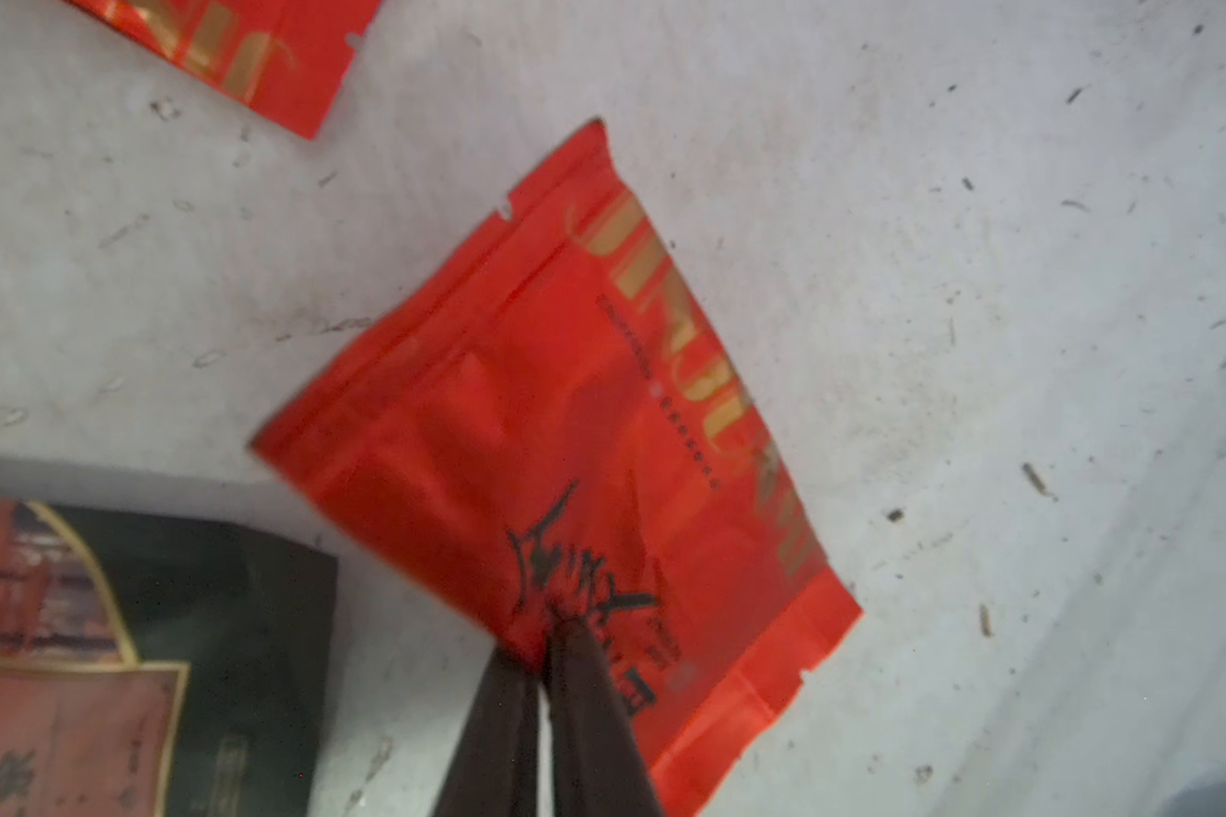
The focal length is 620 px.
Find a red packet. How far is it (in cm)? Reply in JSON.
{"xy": [556, 390], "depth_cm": 10.7}
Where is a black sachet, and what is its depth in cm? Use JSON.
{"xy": [229, 639], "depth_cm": 9.6}
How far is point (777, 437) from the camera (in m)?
0.12
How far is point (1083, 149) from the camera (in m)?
0.14
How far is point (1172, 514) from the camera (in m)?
0.14
